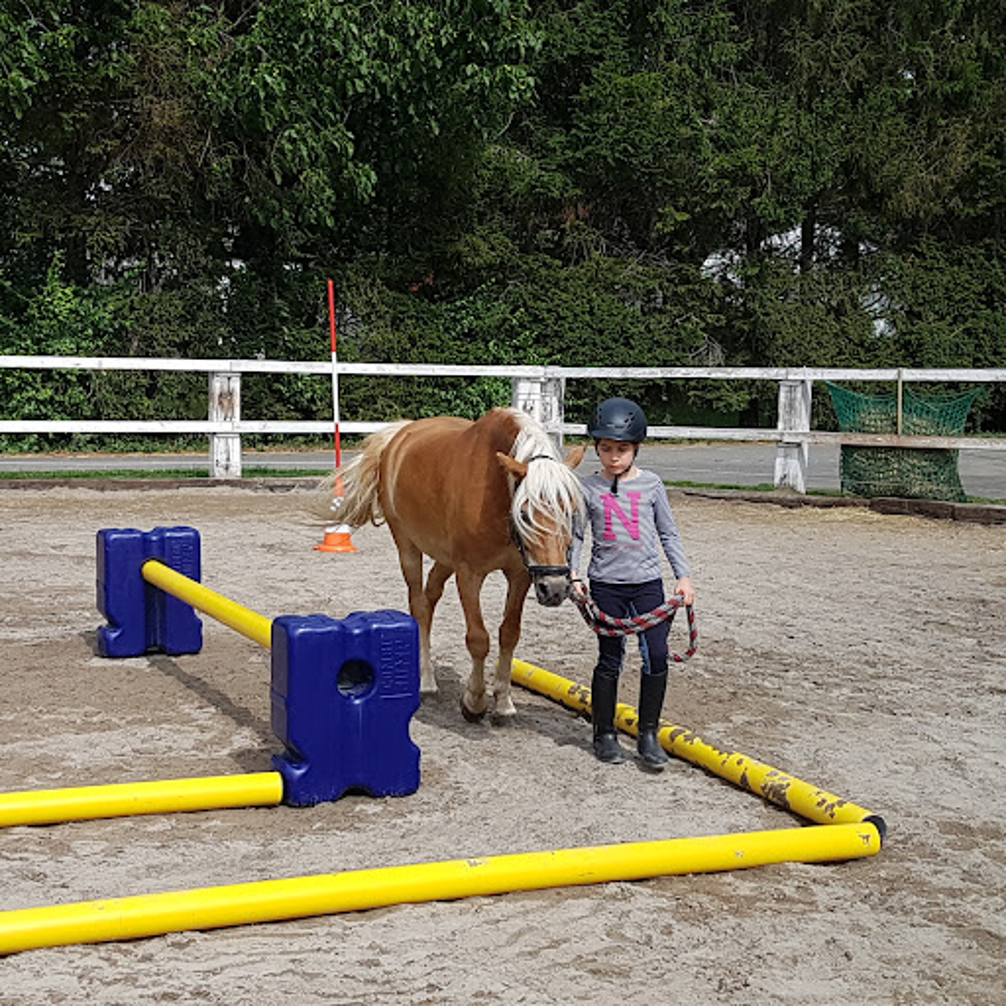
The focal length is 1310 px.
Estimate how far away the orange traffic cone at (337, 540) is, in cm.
1064.1
